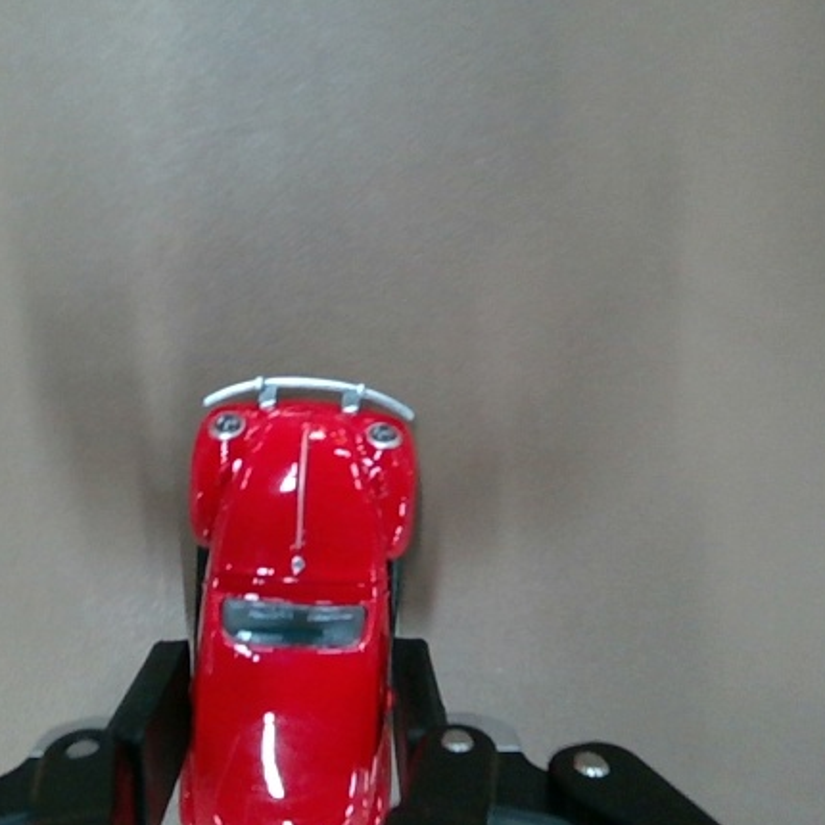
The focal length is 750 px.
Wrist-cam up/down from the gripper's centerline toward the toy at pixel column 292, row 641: up
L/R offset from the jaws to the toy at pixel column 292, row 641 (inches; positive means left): -0.1
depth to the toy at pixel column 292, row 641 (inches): 5.4
